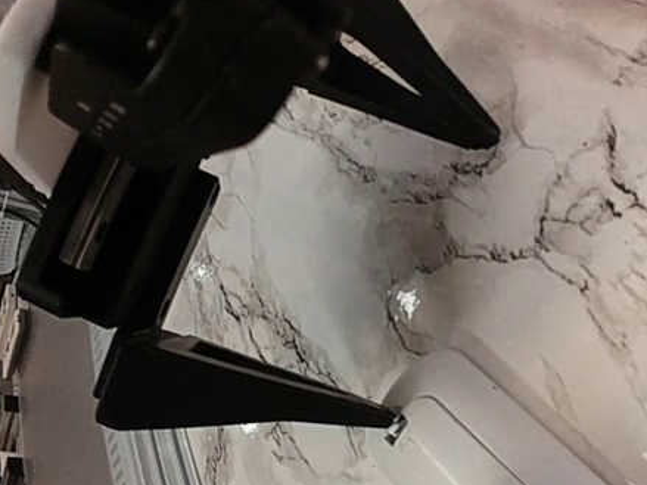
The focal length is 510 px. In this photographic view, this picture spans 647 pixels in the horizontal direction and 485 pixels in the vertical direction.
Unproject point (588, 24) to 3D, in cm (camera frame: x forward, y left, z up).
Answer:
(14.4, -8.7, 7.5)

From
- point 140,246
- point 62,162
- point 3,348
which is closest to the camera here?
point 62,162

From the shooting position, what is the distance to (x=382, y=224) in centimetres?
19.3

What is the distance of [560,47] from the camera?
0.494 feet

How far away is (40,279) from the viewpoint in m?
0.100

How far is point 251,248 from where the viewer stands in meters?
0.258

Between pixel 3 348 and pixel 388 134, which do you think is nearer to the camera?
pixel 388 134

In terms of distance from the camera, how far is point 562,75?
0.149 metres

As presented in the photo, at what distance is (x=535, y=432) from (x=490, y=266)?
0.055 meters

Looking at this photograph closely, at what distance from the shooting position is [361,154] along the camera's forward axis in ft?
0.695

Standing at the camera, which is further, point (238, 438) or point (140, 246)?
point (238, 438)

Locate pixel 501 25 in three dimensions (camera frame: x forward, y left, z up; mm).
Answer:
(172, -66, 82)

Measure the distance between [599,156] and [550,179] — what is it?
1.7 centimetres

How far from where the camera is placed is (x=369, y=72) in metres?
0.167

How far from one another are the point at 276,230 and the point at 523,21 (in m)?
0.146

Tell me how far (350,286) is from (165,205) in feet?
0.301

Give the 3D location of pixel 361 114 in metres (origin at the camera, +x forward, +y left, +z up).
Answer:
(0.218, -0.016, 0.056)

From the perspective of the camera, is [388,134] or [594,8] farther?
[388,134]

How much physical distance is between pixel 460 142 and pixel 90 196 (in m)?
0.114

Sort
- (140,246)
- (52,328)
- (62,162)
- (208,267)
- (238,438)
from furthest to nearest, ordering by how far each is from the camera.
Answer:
(52,328), (208,267), (238,438), (140,246), (62,162)

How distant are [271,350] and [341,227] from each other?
6.4 centimetres

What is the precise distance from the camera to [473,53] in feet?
0.586

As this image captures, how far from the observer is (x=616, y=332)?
11.9 cm
